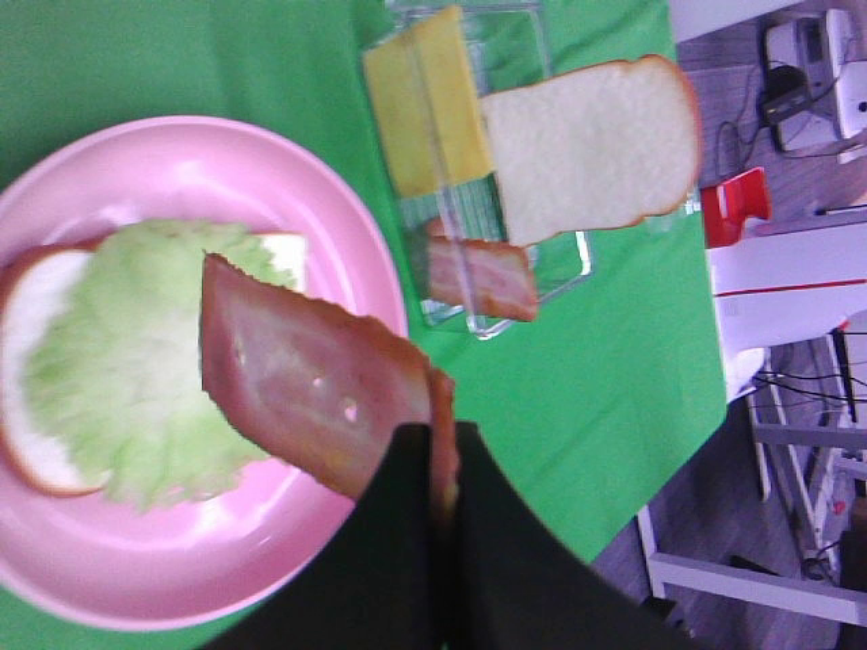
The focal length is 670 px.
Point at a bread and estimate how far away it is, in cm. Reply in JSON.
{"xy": [598, 142], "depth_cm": 41.9}
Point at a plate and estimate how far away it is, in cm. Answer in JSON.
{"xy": [98, 562], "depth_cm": 25.8}
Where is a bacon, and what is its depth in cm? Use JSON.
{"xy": [497, 264], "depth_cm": 35.1}
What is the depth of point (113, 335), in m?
0.25
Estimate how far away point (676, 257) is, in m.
0.68
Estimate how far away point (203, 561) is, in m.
0.29
